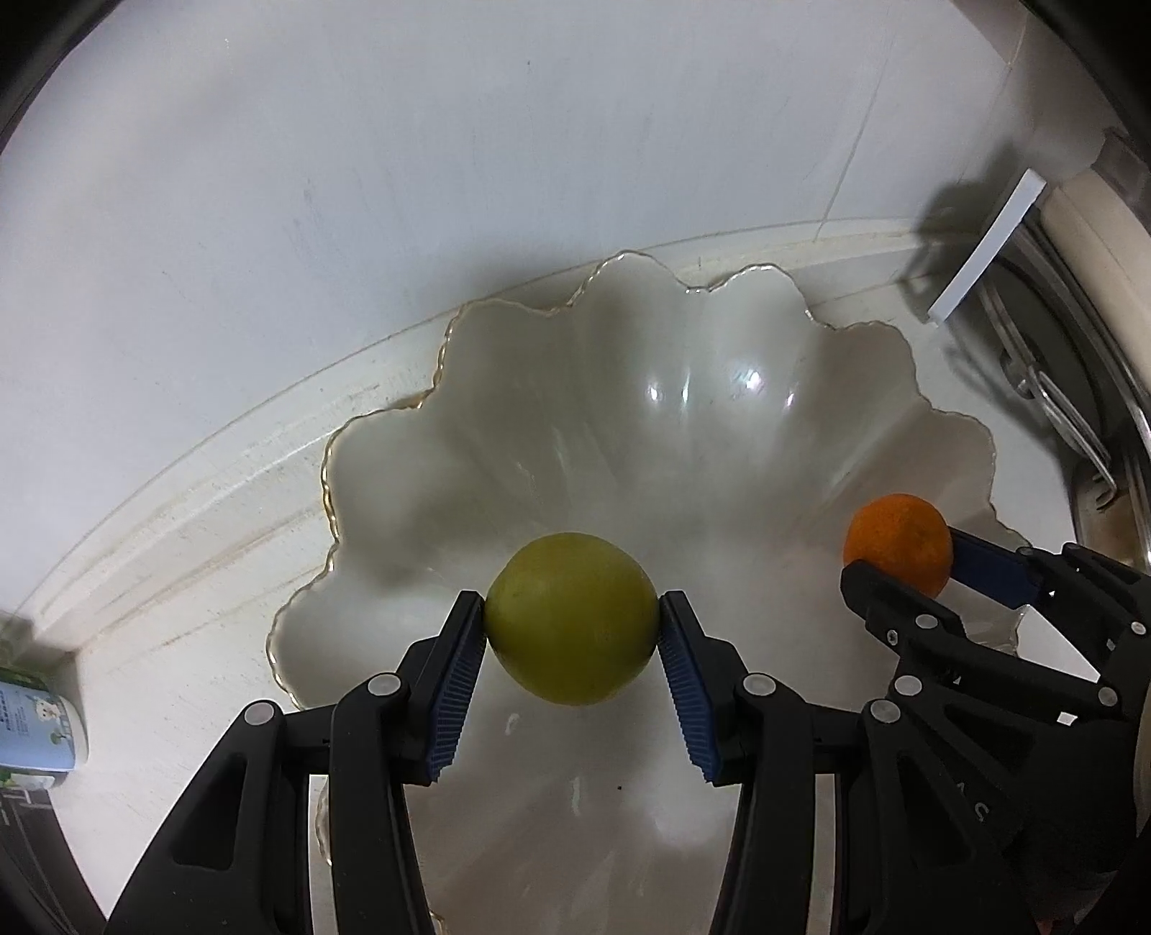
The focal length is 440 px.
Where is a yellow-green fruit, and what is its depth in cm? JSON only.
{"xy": [573, 608], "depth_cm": 9.6}
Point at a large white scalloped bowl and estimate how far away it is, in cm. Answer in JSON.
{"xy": [717, 433], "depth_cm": 18.7}
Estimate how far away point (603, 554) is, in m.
0.11
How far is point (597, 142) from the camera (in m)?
0.11
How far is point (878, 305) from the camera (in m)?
0.25
